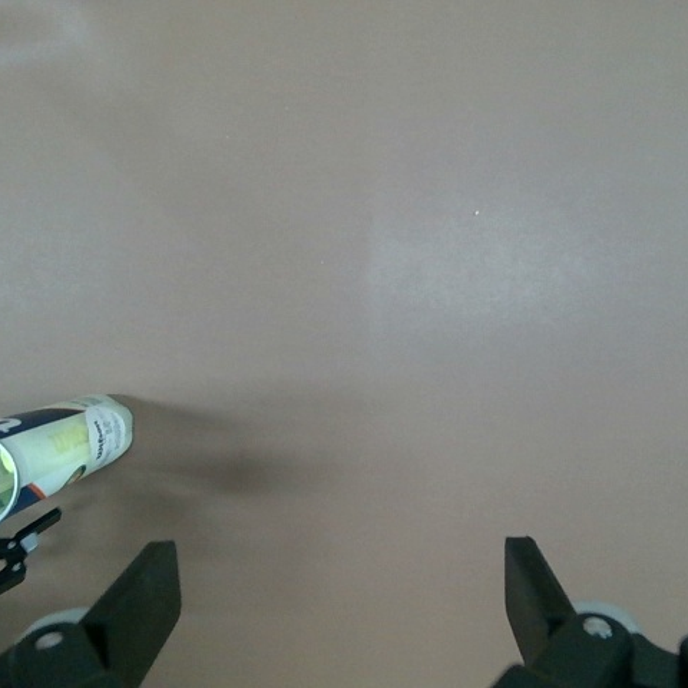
Looking at the image, how far left or right of the fingertips is the can at <32, 457>?
My estimate is 238 millimetres to the left.
Suppose you drive the end effector forward by 100 millimetres. Would you still come up short of the can at <32, 457>?
yes
